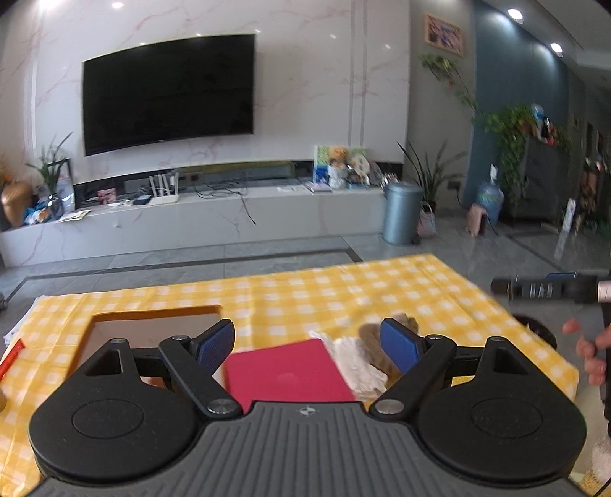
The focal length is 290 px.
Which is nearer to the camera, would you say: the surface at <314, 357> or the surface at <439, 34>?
the surface at <314, 357>
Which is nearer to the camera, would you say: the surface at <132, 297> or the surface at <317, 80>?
the surface at <132, 297>
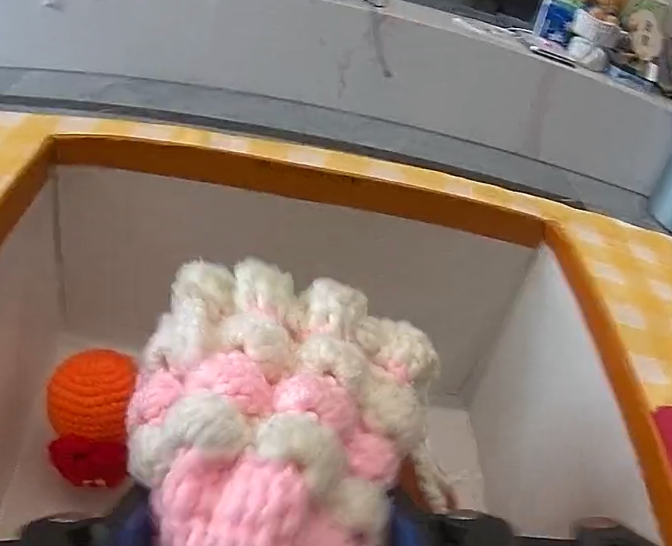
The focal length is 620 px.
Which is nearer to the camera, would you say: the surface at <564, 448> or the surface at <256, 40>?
the surface at <564, 448>
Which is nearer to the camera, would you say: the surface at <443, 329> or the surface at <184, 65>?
the surface at <443, 329>
